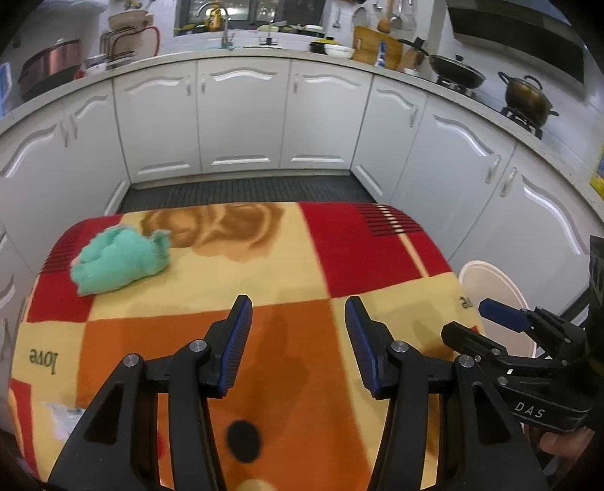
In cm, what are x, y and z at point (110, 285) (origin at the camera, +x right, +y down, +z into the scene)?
(-18.7, 3.9, 17.1)

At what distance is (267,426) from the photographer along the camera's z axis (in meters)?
0.132

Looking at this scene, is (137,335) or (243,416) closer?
(243,416)

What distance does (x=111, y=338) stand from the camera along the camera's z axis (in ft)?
0.495

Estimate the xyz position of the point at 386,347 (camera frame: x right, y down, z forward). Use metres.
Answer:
(0.032, 0.038, 0.078)

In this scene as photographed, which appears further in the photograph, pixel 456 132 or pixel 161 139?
pixel 161 139

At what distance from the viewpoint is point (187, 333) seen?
17.5 centimetres

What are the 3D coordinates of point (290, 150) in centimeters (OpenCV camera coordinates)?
(-6.3, -53.9, 125.7)

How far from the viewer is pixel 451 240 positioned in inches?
30.00

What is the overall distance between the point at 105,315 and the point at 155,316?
0.199 ft

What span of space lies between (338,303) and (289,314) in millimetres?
49

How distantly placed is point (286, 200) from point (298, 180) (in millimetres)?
226

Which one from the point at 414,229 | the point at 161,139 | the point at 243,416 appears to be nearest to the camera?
the point at 243,416

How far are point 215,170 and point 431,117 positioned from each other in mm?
1114

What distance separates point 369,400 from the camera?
0.154 metres

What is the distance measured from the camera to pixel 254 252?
0.819 feet

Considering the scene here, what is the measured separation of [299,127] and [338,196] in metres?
0.442

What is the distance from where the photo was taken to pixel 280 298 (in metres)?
0.214

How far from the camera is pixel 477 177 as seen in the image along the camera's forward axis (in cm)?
59.9

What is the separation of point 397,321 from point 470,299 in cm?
40.2

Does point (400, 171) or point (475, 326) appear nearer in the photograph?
point (475, 326)

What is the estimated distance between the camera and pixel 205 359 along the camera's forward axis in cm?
7.1

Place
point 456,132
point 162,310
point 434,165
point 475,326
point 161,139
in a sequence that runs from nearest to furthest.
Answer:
point 162,310 < point 475,326 < point 456,132 < point 434,165 < point 161,139
